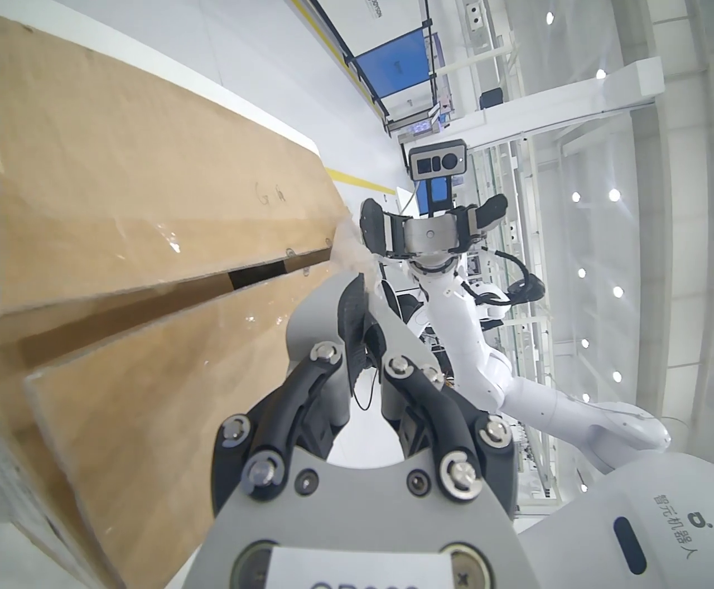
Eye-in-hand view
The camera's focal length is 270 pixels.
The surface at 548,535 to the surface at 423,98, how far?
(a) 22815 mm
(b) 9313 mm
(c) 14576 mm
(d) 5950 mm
(d) 5950 mm
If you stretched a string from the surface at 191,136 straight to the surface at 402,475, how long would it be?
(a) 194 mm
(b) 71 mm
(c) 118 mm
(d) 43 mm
(a) 194 mm
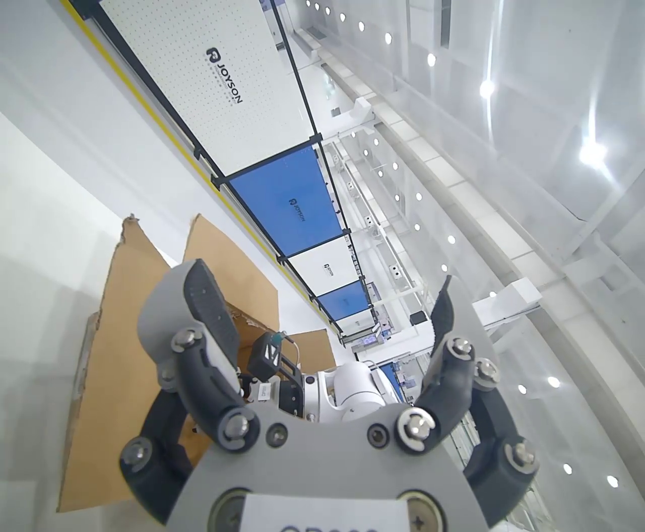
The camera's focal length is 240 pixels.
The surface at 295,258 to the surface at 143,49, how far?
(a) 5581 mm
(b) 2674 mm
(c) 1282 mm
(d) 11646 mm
(b) 2674 mm
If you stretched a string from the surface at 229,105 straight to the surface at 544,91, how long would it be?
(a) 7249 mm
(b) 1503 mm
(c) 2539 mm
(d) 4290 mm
(d) 4290 mm
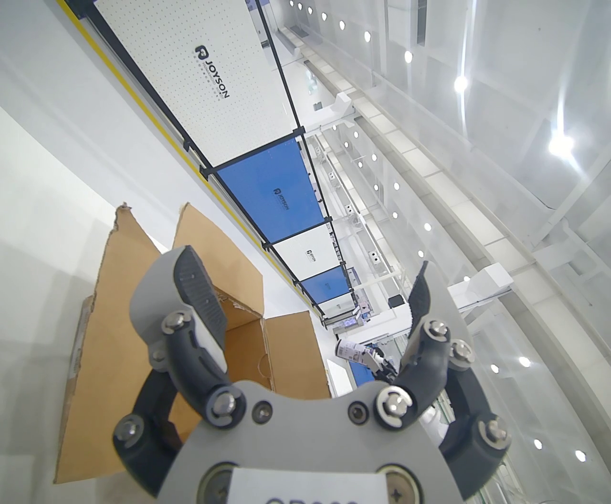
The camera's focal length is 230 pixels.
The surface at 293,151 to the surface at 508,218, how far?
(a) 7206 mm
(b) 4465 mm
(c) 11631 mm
(b) 4465 mm
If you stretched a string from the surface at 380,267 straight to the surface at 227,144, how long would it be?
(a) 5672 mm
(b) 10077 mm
(a) 5672 mm
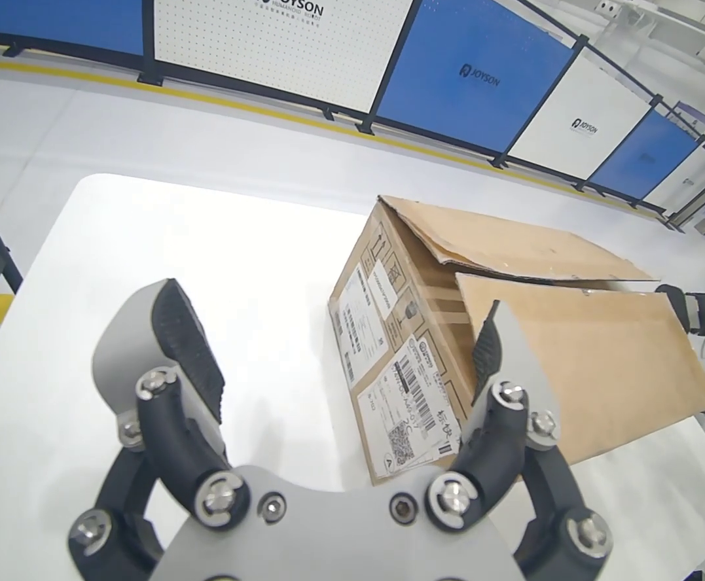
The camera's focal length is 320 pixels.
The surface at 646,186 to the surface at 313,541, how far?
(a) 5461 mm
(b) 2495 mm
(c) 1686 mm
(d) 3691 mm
(a) 5461 mm
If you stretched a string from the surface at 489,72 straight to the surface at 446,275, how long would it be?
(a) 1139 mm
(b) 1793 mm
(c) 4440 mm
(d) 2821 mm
(d) 2821 mm
